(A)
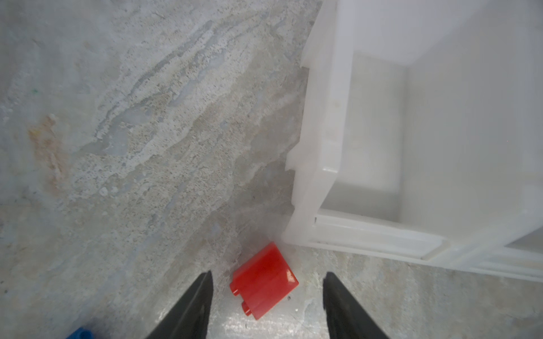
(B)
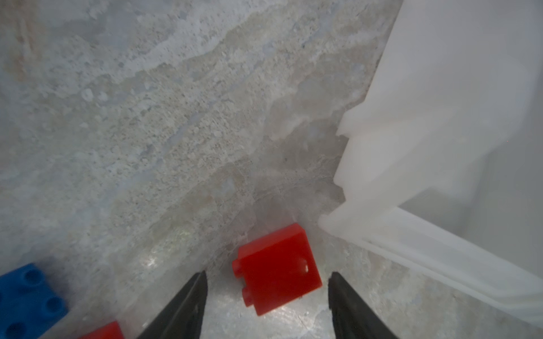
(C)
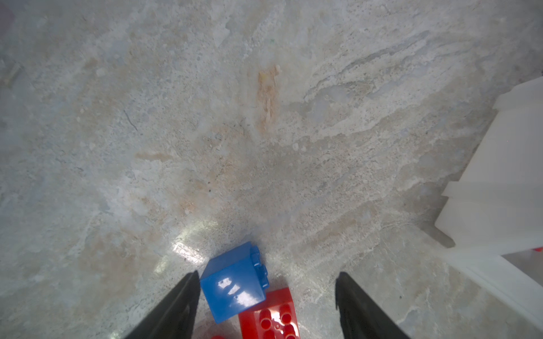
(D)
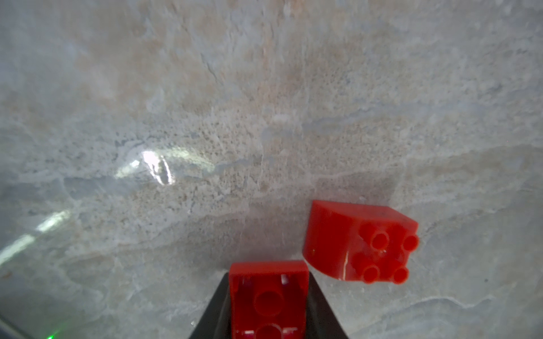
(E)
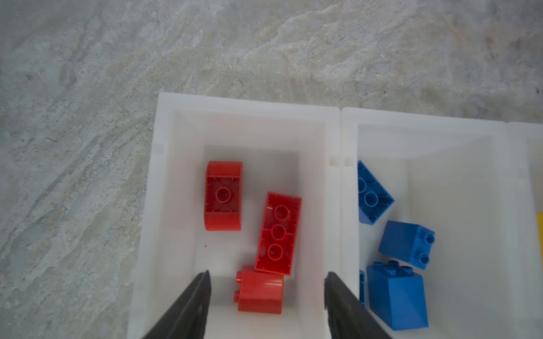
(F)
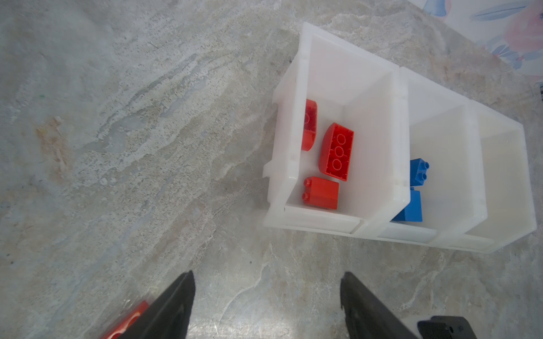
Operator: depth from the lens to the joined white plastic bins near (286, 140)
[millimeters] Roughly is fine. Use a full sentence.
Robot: The camera sees the joined white plastic bins near (286, 140) at a depth of 169 millimeters.
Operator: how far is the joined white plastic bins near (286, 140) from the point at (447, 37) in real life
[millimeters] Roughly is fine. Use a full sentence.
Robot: As the crow flies, the point at (447, 37) to the joined white plastic bins near (286, 140) is 488 millimeters.
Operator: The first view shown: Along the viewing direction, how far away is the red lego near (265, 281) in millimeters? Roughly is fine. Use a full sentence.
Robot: Relative to the camera, the red lego near (265, 281) sits at a depth of 138 millimeters.
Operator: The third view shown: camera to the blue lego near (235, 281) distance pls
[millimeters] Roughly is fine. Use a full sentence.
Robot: Measured from the camera, the blue lego near (235, 281) is 134 millimeters away.
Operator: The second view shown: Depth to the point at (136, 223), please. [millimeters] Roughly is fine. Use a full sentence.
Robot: Looking through the camera, the point at (136, 223) is about 106 millimeters away.
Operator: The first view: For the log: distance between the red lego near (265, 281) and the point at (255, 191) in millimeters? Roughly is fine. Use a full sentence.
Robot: The direct distance between the red lego near (265, 281) and the point at (255, 191) works out to 63 millimeters.
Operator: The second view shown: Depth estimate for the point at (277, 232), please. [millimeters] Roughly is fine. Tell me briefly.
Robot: The scene depth at the point at (277, 232) is 114 millimeters.
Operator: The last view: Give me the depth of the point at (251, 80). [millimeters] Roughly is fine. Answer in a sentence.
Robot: The distance from the camera to the point at (251, 80) comes out to 242 millimeters.
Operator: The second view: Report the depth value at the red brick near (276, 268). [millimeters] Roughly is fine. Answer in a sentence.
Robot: The distance from the camera to the red brick near (276, 268) comes out to 102 millimeters.
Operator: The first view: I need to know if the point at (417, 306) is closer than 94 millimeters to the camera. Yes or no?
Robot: no
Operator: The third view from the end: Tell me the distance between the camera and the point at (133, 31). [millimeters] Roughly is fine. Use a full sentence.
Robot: From the lens, the point at (133, 31) is about 76 millimeters away.
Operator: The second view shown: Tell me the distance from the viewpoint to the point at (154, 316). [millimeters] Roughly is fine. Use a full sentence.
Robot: The camera is separated from the point at (154, 316) by 108 millimeters.
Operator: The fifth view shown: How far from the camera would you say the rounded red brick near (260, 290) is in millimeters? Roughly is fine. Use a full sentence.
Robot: The camera sees the rounded red brick near (260, 290) at a depth of 170 millimeters.
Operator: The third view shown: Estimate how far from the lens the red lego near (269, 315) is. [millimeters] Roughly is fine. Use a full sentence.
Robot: The picture puts the red lego near (269, 315) at a depth of 148 millimeters.
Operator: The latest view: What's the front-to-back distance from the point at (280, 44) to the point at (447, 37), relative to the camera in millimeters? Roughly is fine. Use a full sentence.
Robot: The difference in camera distance, the point at (447, 37) minus the point at (280, 44), is 135 millimeters.
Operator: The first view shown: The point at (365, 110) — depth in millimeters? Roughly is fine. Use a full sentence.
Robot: Seen from the camera, the point at (365, 110) lies at a depth of 179 millimeters.
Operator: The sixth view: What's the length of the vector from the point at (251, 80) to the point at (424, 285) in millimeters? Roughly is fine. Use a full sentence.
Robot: The direct distance between the point at (251, 80) and the point at (424, 285) works out to 368 millimeters.
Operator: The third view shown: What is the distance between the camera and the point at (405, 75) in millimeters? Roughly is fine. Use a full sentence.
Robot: The estimated depth of the point at (405, 75) from the camera is 176 millimeters.
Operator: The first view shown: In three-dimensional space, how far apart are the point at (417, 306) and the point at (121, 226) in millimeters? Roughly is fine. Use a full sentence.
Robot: A string stretched from the point at (417, 306) to the point at (121, 226) would measure 252 millimeters.
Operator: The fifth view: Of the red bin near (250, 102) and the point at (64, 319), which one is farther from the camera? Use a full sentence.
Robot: Given the point at (64, 319) and the red bin near (250, 102), the farther one from the lens is the point at (64, 319).
